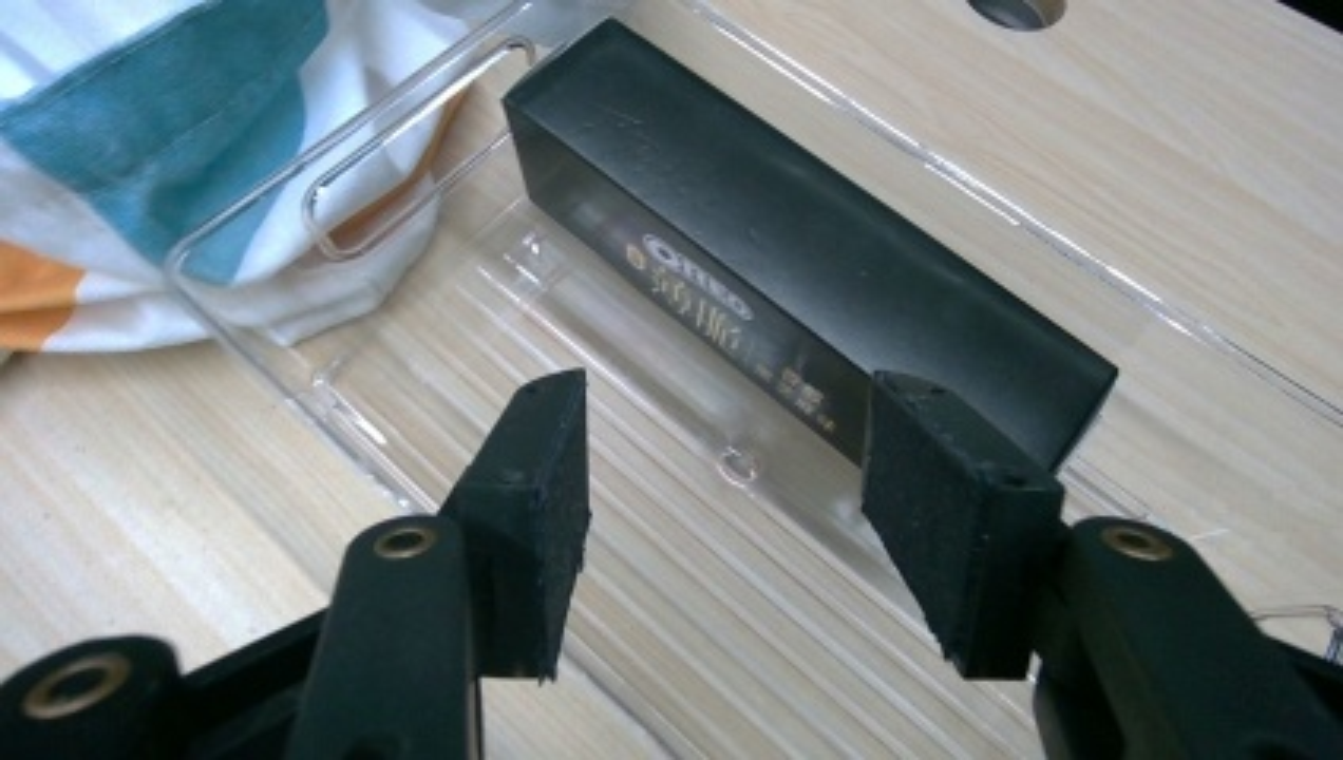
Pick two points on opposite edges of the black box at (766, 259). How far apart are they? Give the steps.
Physical size: about 18.3 cm
Edge pixels: (518, 84), (1056, 464)
Apparent size = sqrt((1056 - 518)^2 + (464 - 84)^2) = 659 px
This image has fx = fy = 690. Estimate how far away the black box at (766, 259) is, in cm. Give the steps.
Distance = focal length * physical size / apparent size = 690 * 18.3 / 659 = 19.2 cm
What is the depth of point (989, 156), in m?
0.284
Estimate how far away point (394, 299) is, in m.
0.244
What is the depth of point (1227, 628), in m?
0.057
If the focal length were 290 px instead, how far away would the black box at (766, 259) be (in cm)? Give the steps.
Distance = focal length * physical size / apparent size = 290 * 18.3 / 659 = 8.1 cm
